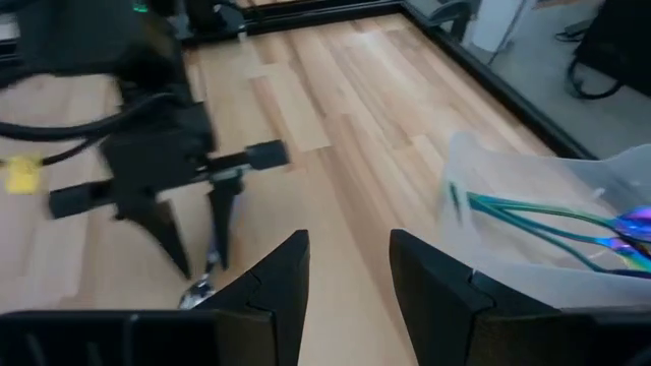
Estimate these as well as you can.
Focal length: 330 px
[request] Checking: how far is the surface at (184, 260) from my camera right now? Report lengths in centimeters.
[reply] 27.5 centimetres
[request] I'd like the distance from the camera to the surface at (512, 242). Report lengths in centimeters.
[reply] 31.6 centimetres
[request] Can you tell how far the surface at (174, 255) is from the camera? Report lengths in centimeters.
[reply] 27.0 centimetres
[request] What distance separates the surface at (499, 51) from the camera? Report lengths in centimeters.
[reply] 212.5 centimetres
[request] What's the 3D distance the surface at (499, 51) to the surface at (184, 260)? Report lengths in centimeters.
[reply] 243.1 centimetres
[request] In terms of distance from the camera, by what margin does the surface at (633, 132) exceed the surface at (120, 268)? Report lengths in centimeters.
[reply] 133.6 centimetres
